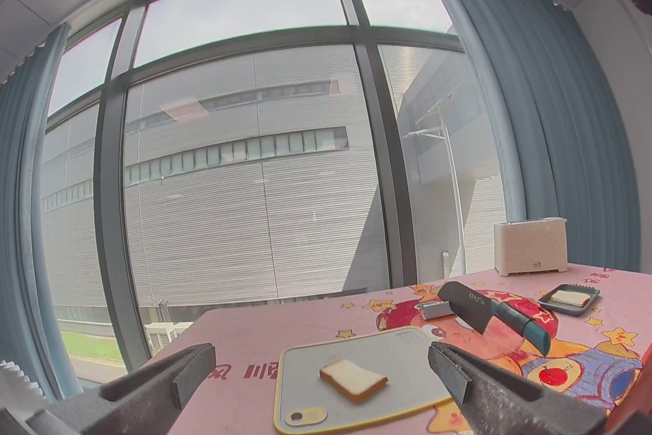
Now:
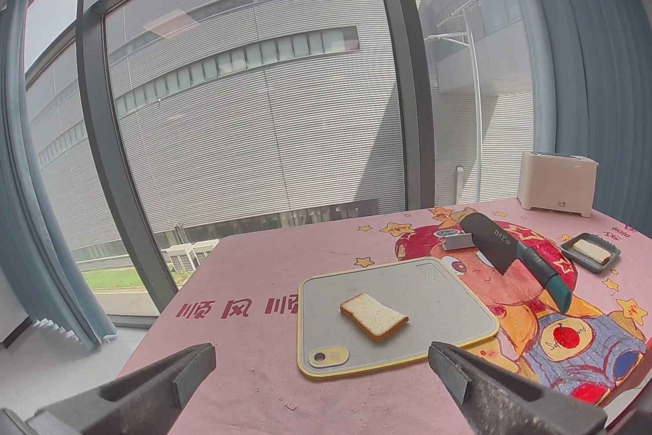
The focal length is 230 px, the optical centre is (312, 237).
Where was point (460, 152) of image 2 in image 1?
[438, 235]
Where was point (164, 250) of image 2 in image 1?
[145, 326]
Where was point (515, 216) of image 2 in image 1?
[493, 283]
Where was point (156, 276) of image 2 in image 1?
[135, 349]
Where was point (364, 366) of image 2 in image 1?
[343, 423]
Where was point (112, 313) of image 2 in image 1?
[82, 376]
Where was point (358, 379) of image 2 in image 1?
out of view
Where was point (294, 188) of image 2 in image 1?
[283, 276]
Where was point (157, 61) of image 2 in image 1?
[169, 143]
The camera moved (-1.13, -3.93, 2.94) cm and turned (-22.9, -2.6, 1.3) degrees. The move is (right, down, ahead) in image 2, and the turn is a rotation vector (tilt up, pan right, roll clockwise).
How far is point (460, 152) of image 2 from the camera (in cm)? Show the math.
Match in image 1: (438, 235)
Lens distortion: too large to triangulate
Depth ≈ 88.1 cm
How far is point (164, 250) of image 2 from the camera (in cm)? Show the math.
Match in image 1: (145, 326)
Lens distortion: too large to triangulate
Depth ≈ 122.3 cm
